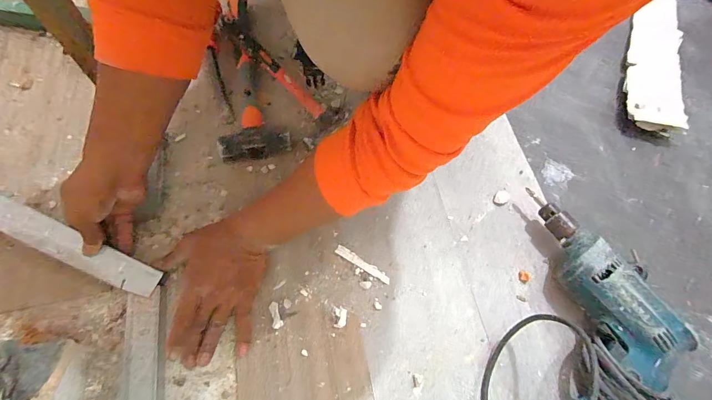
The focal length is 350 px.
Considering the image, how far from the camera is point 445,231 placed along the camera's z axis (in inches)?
19.57

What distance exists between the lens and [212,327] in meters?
0.422

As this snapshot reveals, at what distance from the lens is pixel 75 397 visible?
0.385 m

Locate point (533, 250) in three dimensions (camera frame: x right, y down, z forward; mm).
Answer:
(245, 69, 484)

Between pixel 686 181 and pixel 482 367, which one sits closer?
pixel 482 367

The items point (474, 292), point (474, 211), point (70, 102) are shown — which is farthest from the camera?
point (70, 102)

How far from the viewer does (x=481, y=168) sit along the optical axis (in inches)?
21.05

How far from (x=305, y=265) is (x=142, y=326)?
20.2cm

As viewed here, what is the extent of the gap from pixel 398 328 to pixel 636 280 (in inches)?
11.20

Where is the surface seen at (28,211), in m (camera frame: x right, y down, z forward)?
(-0.403, 0.015, 0.431)

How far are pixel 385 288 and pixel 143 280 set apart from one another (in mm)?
303

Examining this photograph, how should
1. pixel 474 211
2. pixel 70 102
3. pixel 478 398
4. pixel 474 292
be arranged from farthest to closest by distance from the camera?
1. pixel 70 102
2. pixel 474 211
3. pixel 474 292
4. pixel 478 398

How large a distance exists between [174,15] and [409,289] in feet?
1.359

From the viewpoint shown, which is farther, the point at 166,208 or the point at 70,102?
the point at 70,102

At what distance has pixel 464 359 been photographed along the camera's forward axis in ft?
1.390

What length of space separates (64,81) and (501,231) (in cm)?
73.8

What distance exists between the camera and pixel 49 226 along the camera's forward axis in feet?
1.426

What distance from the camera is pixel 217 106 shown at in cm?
57.3

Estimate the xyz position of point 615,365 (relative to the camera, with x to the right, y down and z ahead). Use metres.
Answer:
(0.280, 0.179, 0.378)

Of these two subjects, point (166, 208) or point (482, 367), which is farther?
point (166, 208)

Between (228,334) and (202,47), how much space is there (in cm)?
33.6

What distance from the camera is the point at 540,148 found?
56.1cm

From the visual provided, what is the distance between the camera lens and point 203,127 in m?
0.561
